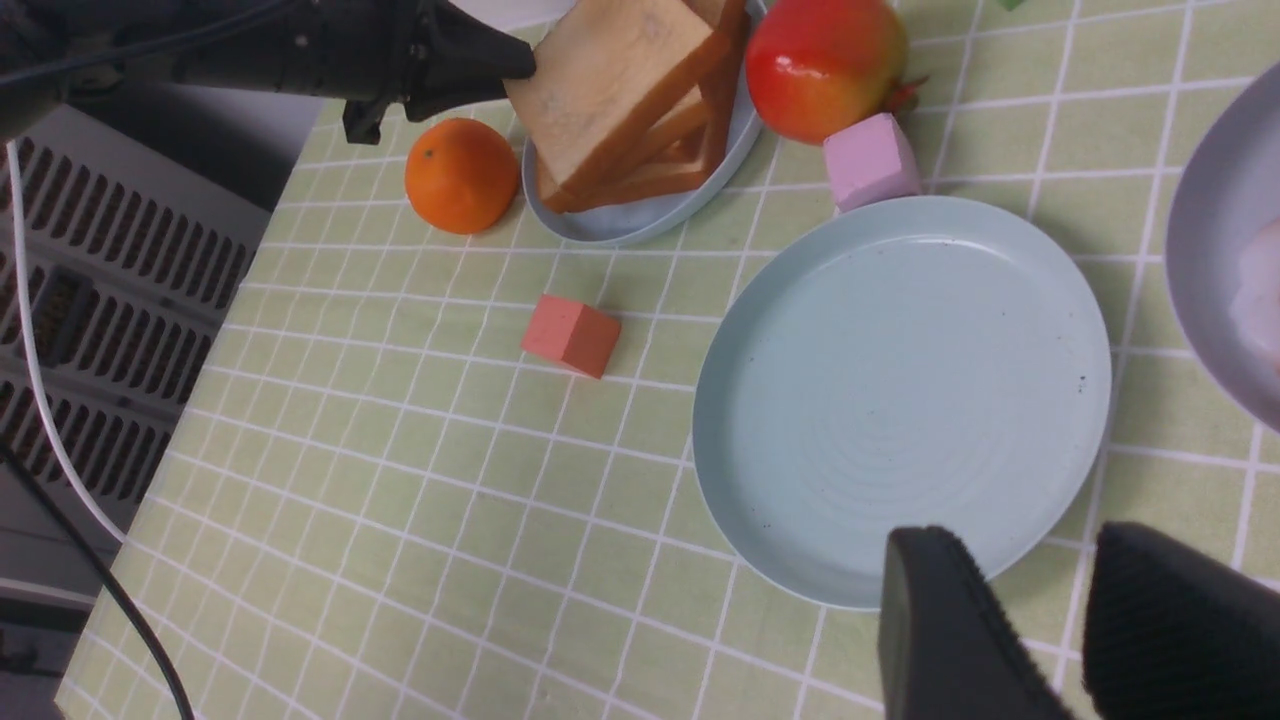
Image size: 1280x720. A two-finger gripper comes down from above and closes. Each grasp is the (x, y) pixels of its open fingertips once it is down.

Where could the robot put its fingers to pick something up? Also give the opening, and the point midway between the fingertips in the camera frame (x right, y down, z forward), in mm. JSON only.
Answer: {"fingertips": [[541, 384], [623, 301]], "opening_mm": 70, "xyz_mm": [-45, -19, 527]}

